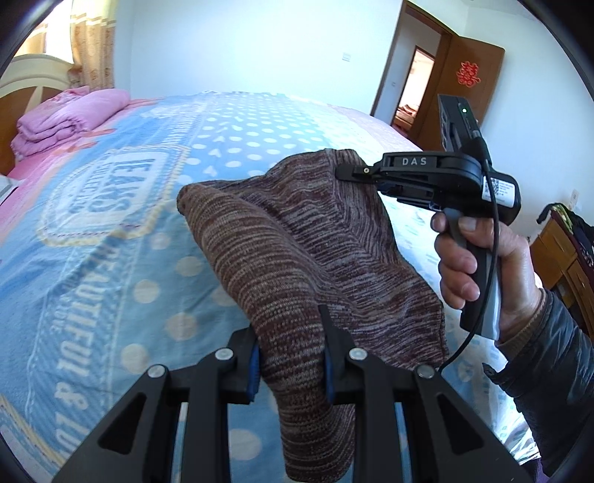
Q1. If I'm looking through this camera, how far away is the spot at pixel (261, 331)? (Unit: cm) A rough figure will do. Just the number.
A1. 9

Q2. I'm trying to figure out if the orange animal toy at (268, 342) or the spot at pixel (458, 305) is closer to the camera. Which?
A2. Orange animal toy not found.

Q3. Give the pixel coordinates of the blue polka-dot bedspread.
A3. (111, 260)

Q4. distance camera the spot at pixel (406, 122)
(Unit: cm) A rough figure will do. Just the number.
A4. 362

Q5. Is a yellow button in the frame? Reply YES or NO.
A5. NO.

